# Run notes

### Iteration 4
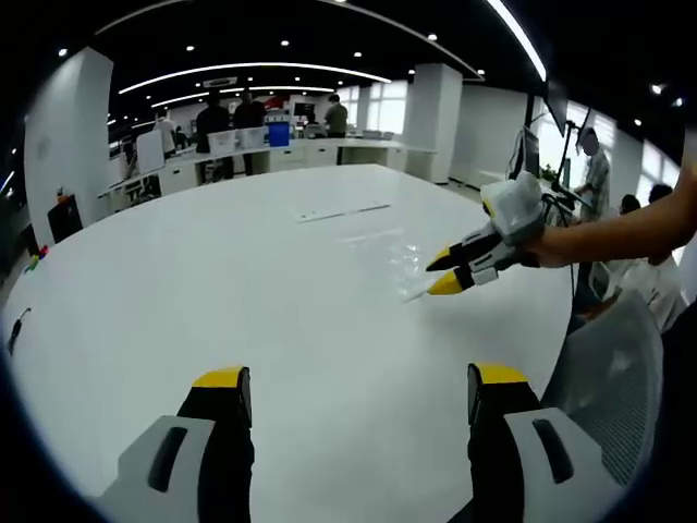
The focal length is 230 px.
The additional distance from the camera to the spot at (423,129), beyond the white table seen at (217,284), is 379cm.
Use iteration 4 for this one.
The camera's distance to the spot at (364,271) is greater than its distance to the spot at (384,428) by 21cm.

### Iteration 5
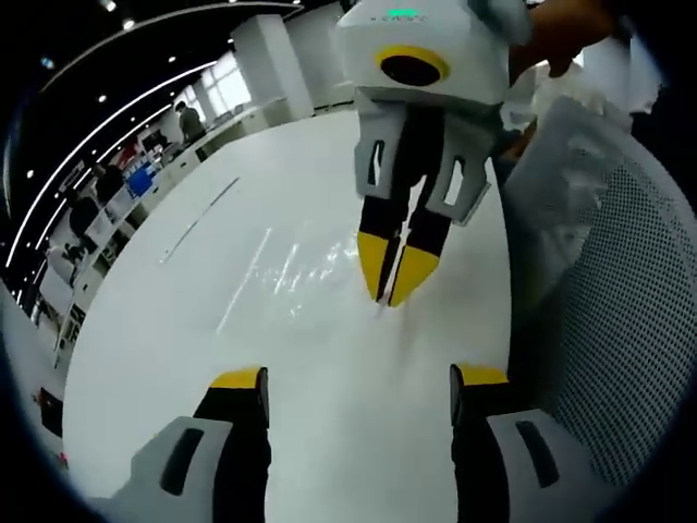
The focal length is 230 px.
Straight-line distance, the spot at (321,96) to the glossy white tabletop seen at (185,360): 549cm.
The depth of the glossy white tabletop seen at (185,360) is 21cm.
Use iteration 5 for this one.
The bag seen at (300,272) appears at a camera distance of 25cm.
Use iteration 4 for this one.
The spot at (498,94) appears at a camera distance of 326cm.

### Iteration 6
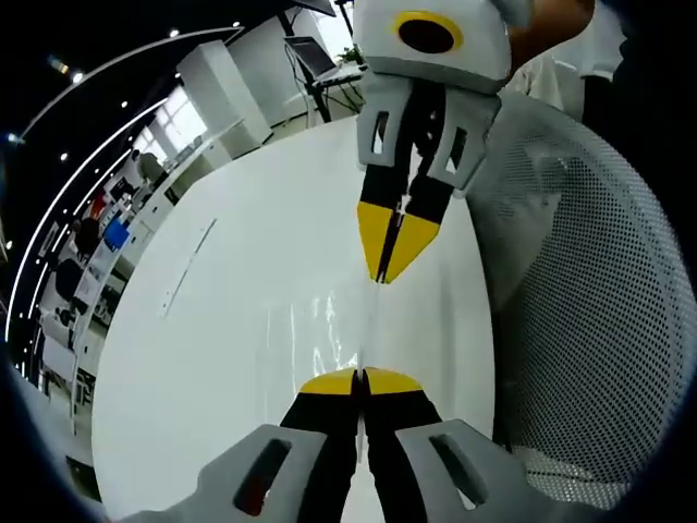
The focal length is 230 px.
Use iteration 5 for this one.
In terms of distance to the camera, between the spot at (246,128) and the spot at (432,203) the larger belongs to the spot at (246,128).

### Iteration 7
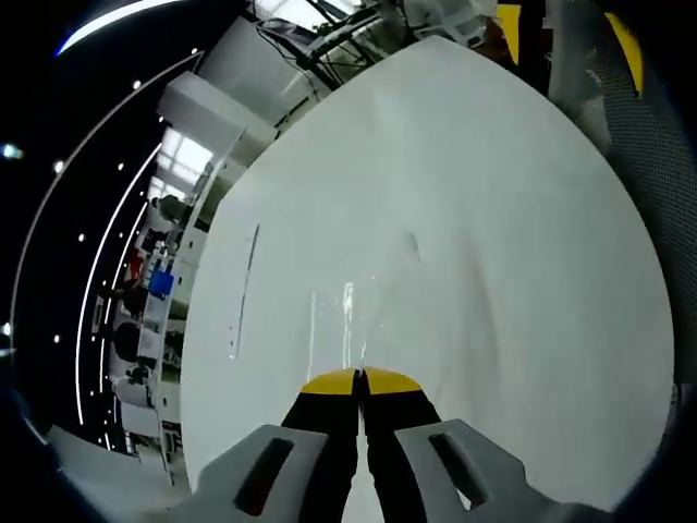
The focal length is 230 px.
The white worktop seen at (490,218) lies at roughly 17cm from the camera.
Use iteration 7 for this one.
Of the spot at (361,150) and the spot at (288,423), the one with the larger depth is the spot at (361,150).
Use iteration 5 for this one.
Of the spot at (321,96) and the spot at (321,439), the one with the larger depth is the spot at (321,96).

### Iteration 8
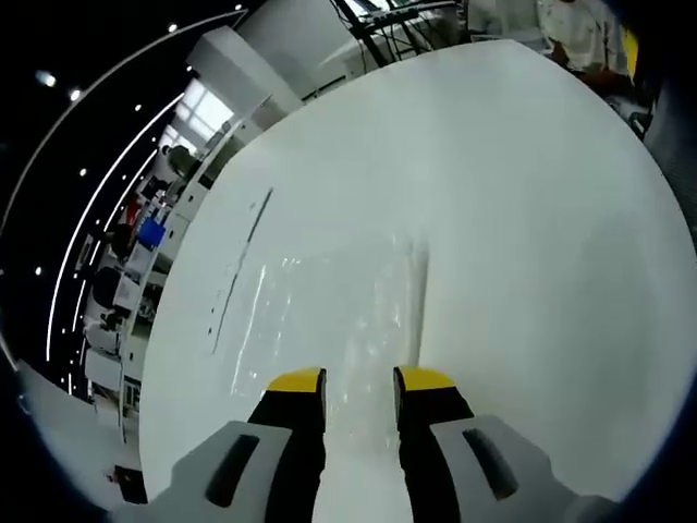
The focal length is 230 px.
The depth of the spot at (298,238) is 27cm.
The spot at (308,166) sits 36cm from the camera.
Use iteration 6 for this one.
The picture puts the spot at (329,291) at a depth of 28cm.
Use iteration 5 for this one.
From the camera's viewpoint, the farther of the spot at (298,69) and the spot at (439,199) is the spot at (298,69).
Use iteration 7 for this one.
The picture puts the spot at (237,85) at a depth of 335cm.
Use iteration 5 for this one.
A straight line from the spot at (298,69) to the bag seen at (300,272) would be 515cm long.
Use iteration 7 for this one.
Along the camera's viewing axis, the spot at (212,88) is 295cm out.
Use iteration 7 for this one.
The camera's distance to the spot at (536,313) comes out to 12cm.
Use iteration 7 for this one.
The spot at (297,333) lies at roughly 27cm from the camera.
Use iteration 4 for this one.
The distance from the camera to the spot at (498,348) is 26cm.
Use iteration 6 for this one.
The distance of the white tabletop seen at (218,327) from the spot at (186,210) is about 70cm.
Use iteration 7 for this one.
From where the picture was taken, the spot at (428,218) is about 22cm away.
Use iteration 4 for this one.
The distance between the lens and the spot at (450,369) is 24cm.
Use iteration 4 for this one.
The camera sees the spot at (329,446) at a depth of 16cm.
